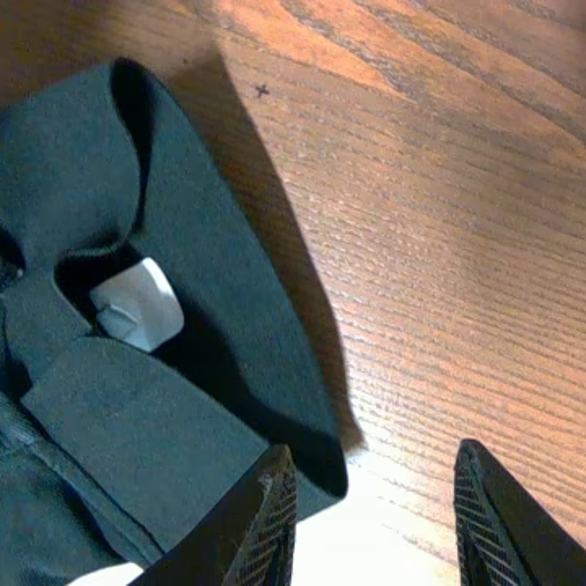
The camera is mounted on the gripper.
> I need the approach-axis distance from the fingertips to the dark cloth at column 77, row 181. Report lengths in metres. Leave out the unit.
0.107
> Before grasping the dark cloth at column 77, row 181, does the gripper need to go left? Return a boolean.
True
